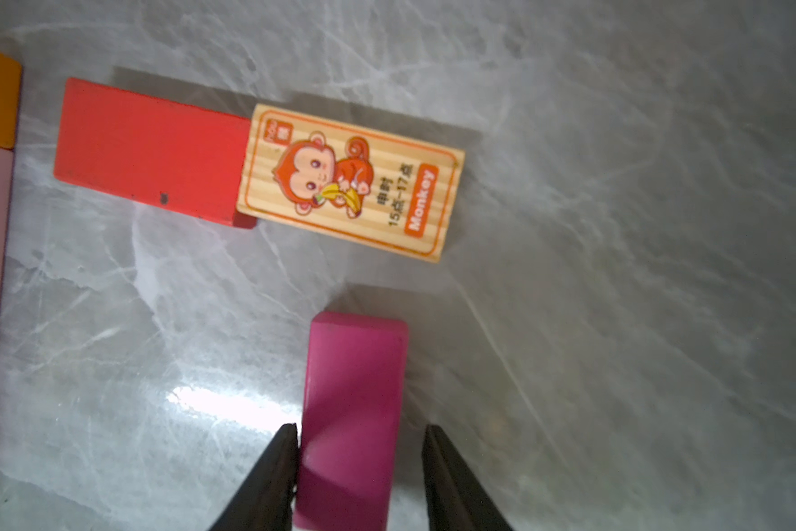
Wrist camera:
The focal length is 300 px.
Seen from the camera, the magenta block at column 353, row 398 lies at a depth of 0.083 meters.
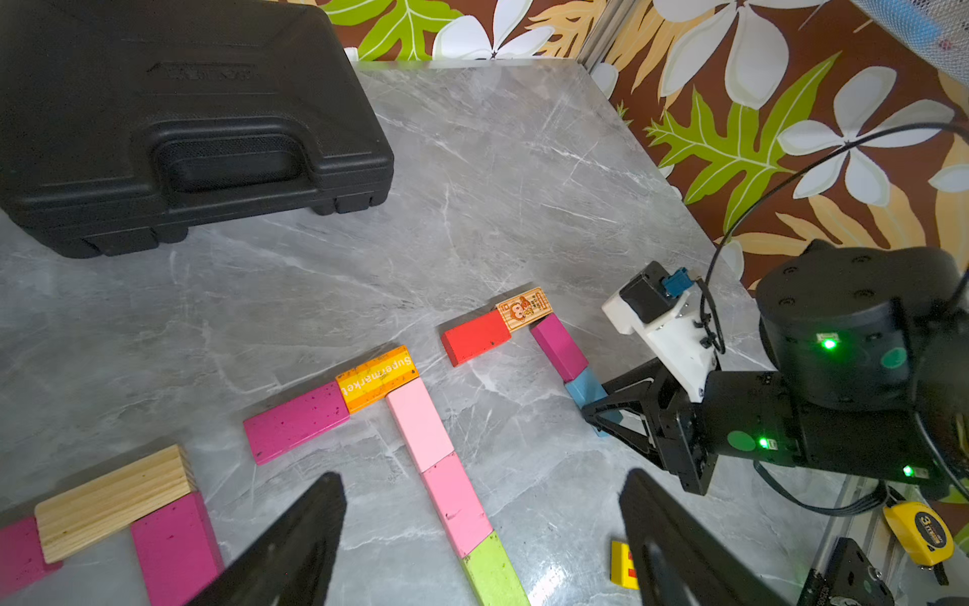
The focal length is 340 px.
Seen from the camera, the magenta block at column 297, row 422 lies at a depth of 0.232 meters.
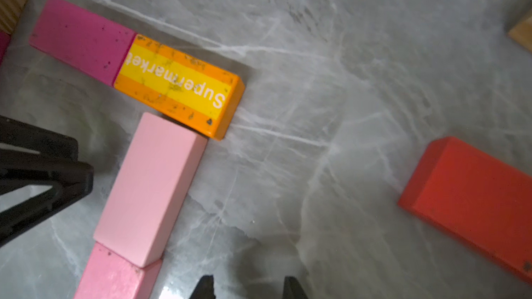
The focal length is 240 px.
Seen from the camera, the red block lies at a depth of 0.083 meters.
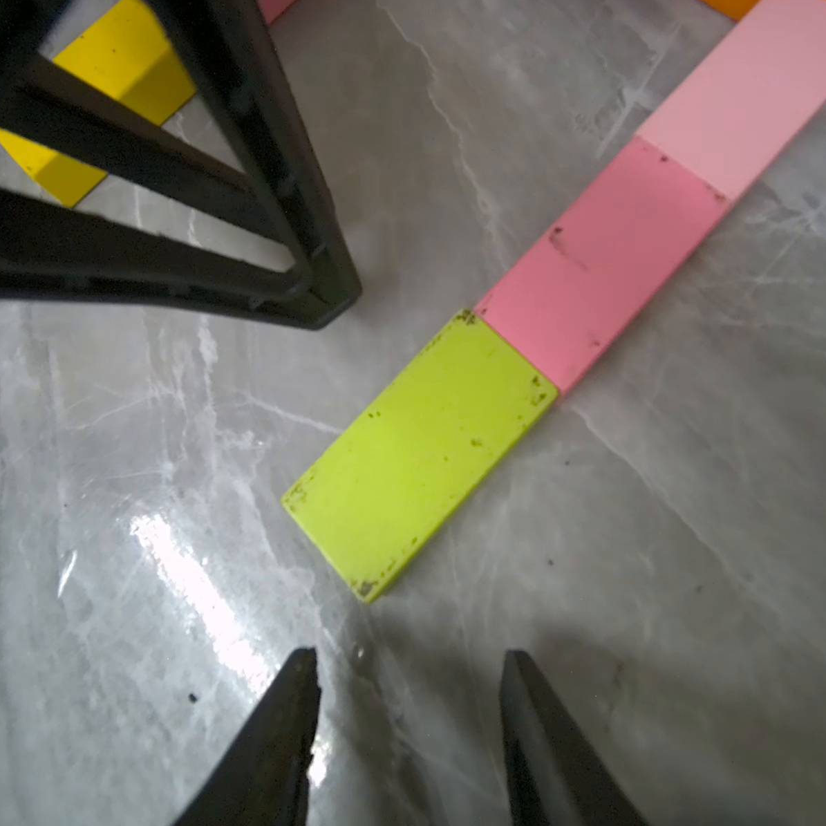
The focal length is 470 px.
Seen from the camera, the green block at column 419, row 450 lies at a depth of 0.104 meters.
